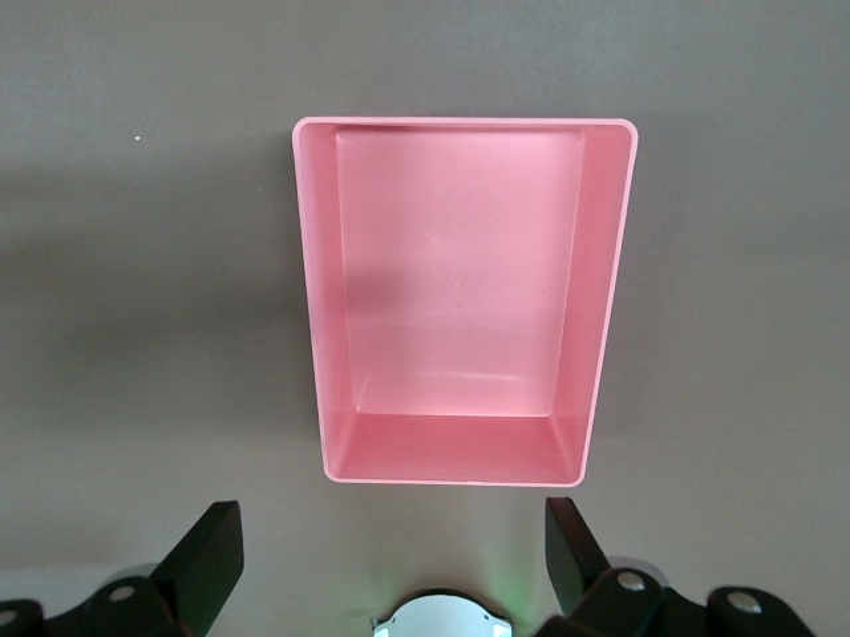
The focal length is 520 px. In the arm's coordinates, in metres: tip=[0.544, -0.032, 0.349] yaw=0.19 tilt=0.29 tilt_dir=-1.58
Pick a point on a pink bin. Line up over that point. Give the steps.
Pink bin: at (461, 238)
Going straight down, the gripper lands at: (433, 239)
Error right in the picture ≈ 0.026 m
Error up in the picture ≈ 0.001 m
Picture right, in the arm's axes = (cos(yaw), sin(yaw)) = (cos(0.19), sin(0.19)) = (0.982, 0.189)
Picture up, in the arm's axes = (-sin(yaw), cos(yaw)) = (-0.189, 0.982)
Move = error right × picture right + error up × picture up = 0.026 × (0.982, 0.189) + 0.001 × (-0.189, 0.982) = (0.025, 0.006) m
New position = tip + move = (0.544, -0.032) + (0.025, 0.006) = (0.569, -0.026) m
Distance to move = √(0.025² + 0.006²) = 0.026 m
Lined up before the move (within 0.02 m)? 0.026 ≥ 0.02, so no
